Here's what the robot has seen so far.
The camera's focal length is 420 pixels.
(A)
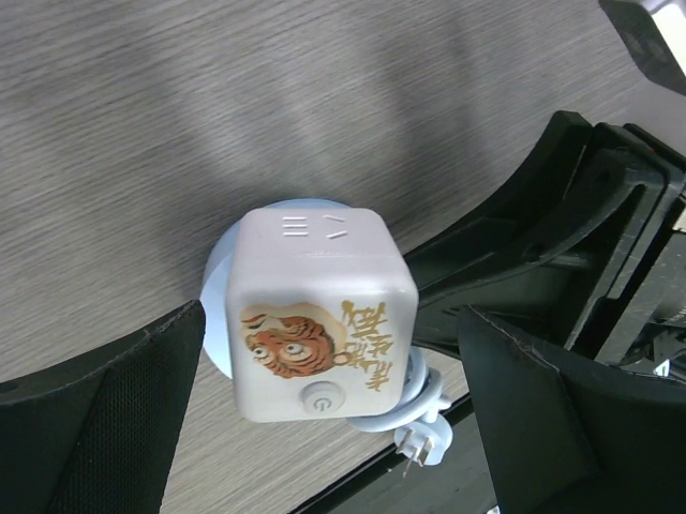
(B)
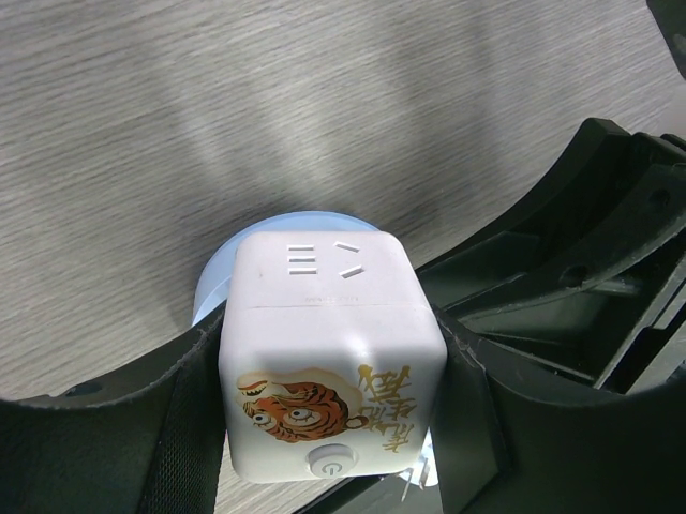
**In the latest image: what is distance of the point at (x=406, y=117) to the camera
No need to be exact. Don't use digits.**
twenty-one centimetres

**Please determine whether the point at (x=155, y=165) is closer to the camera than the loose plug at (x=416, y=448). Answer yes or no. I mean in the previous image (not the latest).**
yes

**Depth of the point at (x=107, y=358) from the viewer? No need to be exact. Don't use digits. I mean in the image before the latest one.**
nine centimetres

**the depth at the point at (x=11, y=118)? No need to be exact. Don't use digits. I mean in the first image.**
sixteen centimetres

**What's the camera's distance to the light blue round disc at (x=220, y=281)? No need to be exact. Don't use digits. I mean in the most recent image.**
seventeen centimetres

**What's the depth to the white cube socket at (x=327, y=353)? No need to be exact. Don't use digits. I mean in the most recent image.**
ten centimetres

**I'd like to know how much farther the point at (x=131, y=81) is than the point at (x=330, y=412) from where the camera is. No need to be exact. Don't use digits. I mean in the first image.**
four centimetres

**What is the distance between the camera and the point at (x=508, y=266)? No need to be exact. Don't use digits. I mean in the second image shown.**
nineteen centimetres

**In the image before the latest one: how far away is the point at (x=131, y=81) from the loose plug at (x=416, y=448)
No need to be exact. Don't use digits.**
twenty-four centimetres

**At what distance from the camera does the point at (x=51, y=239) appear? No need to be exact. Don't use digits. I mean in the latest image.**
sixteen centimetres

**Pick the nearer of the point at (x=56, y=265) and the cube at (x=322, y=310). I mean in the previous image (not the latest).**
the cube at (x=322, y=310)

